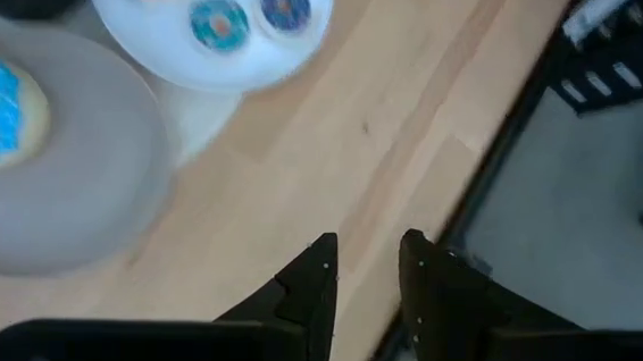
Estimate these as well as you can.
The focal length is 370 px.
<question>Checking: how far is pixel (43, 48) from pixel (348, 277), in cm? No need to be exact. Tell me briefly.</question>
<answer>Straight-line distance, pixel (43, 48) to pixel (348, 277): 32 centimeters.</answer>
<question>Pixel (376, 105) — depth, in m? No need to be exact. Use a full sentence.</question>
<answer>Pixel (376, 105) appears at a camera distance of 0.36 meters.</answer>
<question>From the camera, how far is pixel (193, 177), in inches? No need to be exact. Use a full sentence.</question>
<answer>Pixel (193, 177) is at a depth of 13 inches.</answer>
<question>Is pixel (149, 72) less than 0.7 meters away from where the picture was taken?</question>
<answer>yes</answer>
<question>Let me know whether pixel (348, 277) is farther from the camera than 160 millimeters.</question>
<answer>yes</answer>
